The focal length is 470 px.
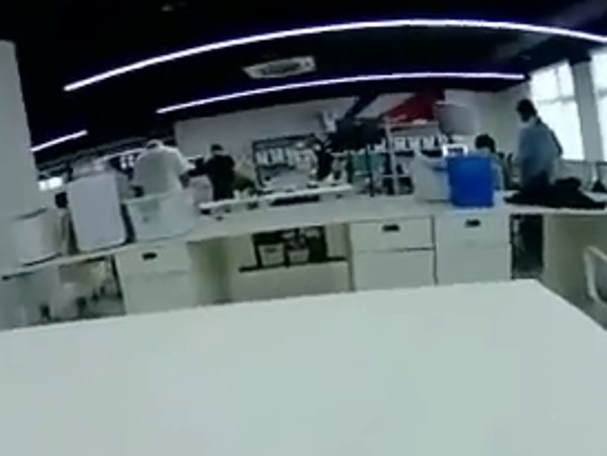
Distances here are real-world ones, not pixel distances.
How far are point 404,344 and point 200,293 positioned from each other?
1.78 m

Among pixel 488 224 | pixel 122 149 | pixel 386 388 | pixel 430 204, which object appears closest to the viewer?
pixel 386 388

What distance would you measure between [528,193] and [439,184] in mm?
513

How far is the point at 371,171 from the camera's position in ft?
18.24

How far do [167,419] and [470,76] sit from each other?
6669mm

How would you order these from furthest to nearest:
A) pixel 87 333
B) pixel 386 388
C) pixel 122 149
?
1. pixel 122 149
2. pixel 87 333
3. pixel 386 388

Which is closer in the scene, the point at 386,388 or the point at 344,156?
the point at 386,388

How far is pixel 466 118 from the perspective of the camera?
18.321ft

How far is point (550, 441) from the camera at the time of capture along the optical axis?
0.36 m

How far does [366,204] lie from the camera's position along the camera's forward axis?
278.6 centimetres

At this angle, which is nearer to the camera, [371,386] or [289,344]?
[371,386]

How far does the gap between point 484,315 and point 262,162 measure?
18.198ft

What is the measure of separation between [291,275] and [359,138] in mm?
2448

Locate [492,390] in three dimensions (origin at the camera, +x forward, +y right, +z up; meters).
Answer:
(0.470, 0.219, -0.161)

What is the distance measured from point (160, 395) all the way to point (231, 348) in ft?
0.53

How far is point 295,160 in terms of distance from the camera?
6.10 meters

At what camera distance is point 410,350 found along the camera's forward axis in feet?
1.97

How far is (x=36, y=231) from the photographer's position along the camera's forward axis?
2.22 metres

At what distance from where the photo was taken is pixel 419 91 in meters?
6.32

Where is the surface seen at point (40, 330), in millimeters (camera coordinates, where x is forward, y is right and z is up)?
(914, -588, -218)

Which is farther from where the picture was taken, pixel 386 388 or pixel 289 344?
pixel 289 344

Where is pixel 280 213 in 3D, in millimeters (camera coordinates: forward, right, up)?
(2790, -135, 84)

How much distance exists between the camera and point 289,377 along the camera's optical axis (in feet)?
1.81
